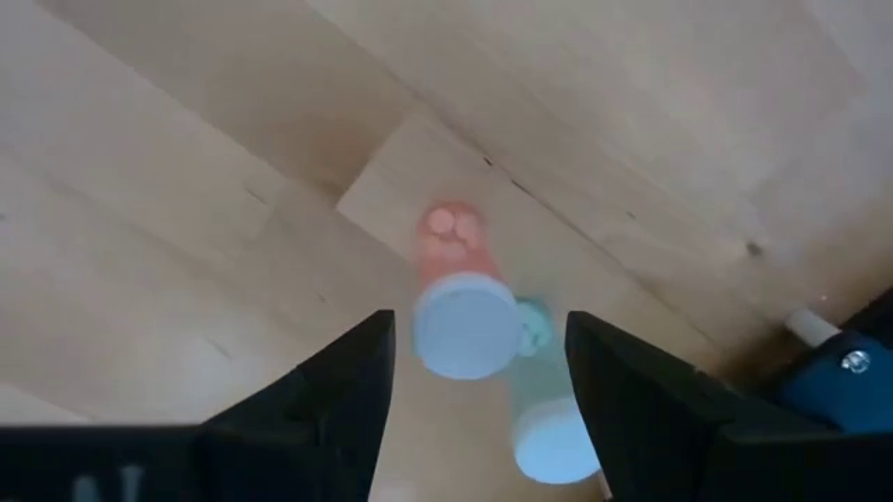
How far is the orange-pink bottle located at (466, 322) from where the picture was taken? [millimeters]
106 mm
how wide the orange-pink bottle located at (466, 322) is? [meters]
0.021 m
